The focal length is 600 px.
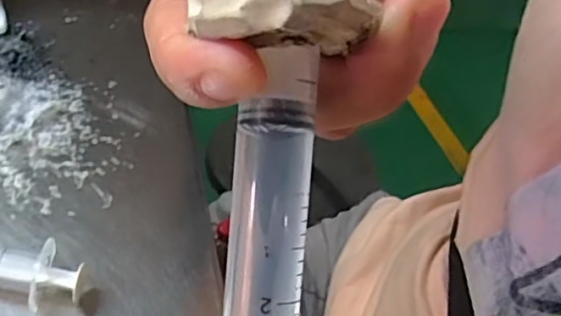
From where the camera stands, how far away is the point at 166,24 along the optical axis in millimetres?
136

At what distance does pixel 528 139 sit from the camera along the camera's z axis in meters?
0.246

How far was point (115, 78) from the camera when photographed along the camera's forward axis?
367 mm

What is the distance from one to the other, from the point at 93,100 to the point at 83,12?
0.103m

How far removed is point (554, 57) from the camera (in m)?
0.240

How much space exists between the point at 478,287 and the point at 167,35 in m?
0.212

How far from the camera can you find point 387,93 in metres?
0.137

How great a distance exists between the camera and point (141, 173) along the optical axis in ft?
1.011

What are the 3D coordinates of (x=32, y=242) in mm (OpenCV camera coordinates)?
(-114, 39, 259)

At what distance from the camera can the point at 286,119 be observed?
0.128 meters

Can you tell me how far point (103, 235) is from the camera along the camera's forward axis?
0.902 ft

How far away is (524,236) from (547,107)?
0.049m

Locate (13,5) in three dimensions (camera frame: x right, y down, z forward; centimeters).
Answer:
(-18.5, -10.6, 39.6)

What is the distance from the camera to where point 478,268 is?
28.9 centimetres

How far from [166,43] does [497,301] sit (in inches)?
8.15

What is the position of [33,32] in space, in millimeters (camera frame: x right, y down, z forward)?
(-163, -83, 381)
